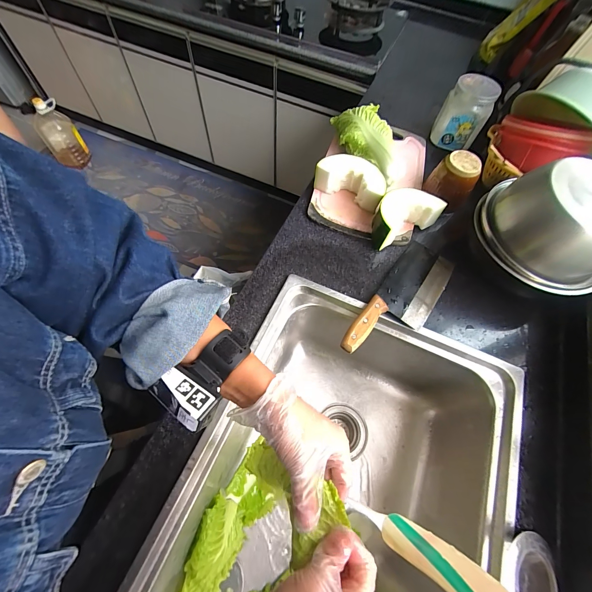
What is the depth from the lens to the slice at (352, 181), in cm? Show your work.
Edges: (316, 164), (385, 193)
True size parallel to the image plane ≈ 16.4 cm
Apparent size = sqrt((385 - 316)^2 + (193 - 164)^2) = 75 px
Focal length ≈ 290 px
Distance = focal length * true size / apparent size = 290 * 16.4 / 75 = 63.4 cm
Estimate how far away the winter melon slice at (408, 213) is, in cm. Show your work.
Edges: (372, 239), (446, 203)
True size parallel to the image plane ≈ 17.4 cm
Apparent size = sqrt((446 - 372)^2 + (239 - 203)^2) = 82 px
Distance = focal length * true size / apparent size = 290 * 17.4 / 82 = 61.5 cm
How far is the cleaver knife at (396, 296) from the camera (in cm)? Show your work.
Edges: (425, 247), (348, 353)
True size parallel to the image plane ≈ 23.9 cm
Apparent size = sqrt((425 - 348)^2 + (353 - 247)^2) = 131 px
Distance = focal length * true size / apparent size = 290 * 23.9 / 131 = 52.9 cm
